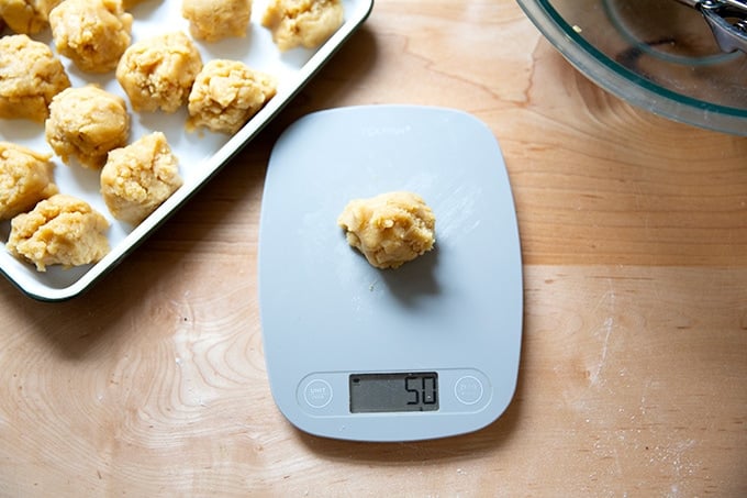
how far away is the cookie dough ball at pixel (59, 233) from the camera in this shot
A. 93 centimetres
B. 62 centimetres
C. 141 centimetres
B. 62 centimetres
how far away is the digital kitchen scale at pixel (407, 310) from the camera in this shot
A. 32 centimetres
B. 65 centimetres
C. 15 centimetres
B. 65 centimetres
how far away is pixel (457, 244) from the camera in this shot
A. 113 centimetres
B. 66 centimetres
B. 66 centimetres
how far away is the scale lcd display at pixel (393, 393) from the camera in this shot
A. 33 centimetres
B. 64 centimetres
B. 64 centimetres
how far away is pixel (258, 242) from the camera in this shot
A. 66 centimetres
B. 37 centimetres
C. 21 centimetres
A. 66 centimetres
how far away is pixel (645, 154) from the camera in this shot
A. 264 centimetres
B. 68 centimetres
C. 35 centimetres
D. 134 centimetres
B. 68 centimetres
